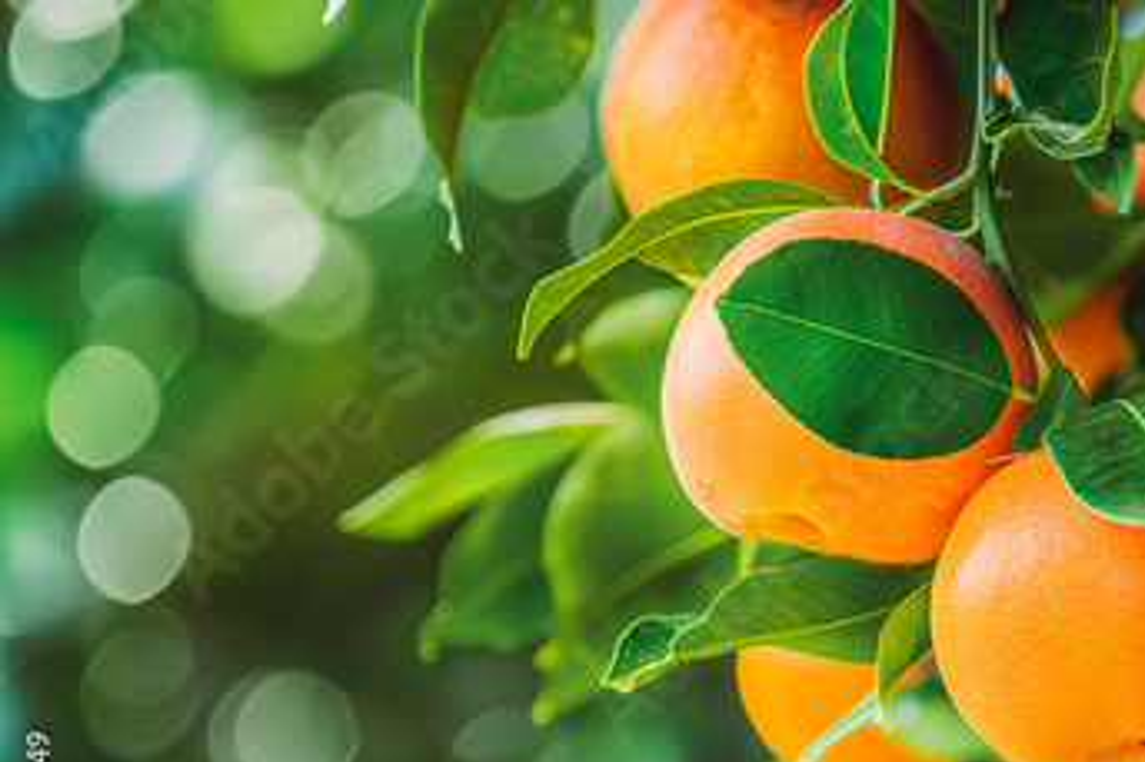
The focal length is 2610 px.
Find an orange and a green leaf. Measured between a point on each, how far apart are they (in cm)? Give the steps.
Orange: pixel (1120, 637), depth ≈ 48.3 cm
Green leaf: pixel (773, 617), depth ≈ 53.0 cm
Offset in the image plane ≈ 6.5 cm
Depth offset = 53.0 − 48.3 = 4.7 cm
Total distance = √(offset in the image plane² + depth offset²) = √(6.5² + 4.7²) = 8.0 cm
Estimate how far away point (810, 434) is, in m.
0.499
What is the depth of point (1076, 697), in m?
0.488
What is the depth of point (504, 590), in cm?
72.2
